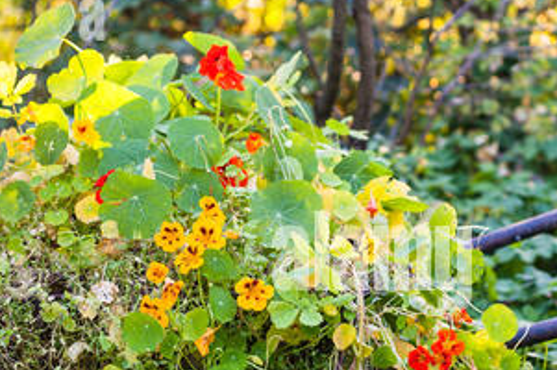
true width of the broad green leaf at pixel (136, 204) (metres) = 0.07
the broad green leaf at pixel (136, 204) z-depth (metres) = 1.26
